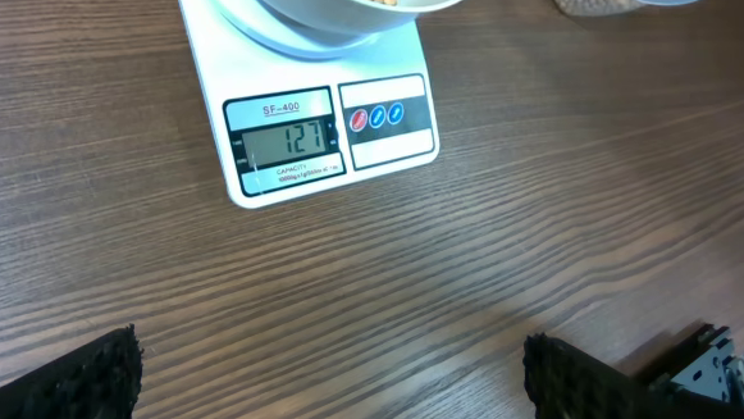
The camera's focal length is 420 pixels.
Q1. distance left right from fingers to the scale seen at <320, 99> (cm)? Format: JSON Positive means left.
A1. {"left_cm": 1.4}

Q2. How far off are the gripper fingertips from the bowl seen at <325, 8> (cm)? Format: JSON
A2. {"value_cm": 15.5}

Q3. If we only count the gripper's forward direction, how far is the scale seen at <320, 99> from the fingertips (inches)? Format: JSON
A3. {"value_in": 7.3}

